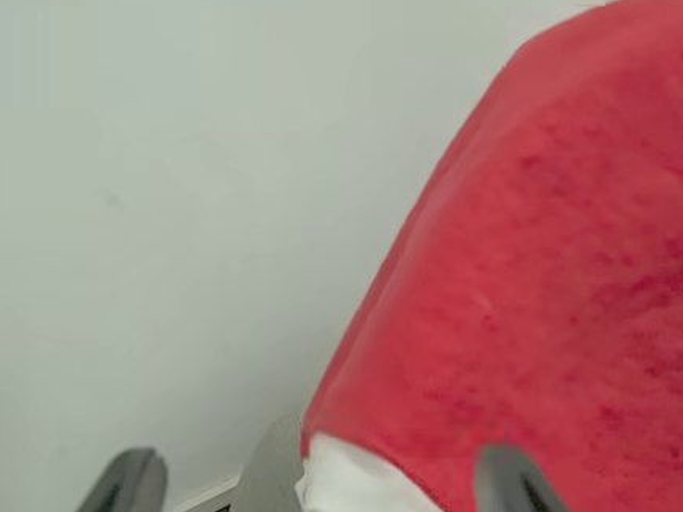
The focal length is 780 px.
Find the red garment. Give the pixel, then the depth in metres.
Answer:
(601, 281), 0.176 metres

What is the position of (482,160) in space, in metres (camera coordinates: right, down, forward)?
(0.031, -0.020, 0.181)

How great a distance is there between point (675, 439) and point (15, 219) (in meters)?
0.564

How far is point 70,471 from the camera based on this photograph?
71.7cm

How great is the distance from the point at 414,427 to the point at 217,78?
629 millimetres

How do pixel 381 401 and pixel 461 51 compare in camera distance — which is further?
pixel 461 51

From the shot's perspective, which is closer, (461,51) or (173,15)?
(173,15)

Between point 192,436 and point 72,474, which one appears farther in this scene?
point 192,436

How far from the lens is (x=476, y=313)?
6.58 inches

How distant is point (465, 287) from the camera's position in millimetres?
169

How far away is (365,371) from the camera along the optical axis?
0.163 m

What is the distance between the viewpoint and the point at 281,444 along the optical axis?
1.922 ft

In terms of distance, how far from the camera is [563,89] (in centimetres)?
18.4

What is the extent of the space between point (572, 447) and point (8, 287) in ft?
1.852

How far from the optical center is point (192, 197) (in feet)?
2.459

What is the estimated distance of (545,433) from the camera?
0.165 meters

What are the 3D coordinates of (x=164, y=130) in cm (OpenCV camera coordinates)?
(-15.7, -10.8, 70.8)

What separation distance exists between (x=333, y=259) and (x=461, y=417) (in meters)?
0.774
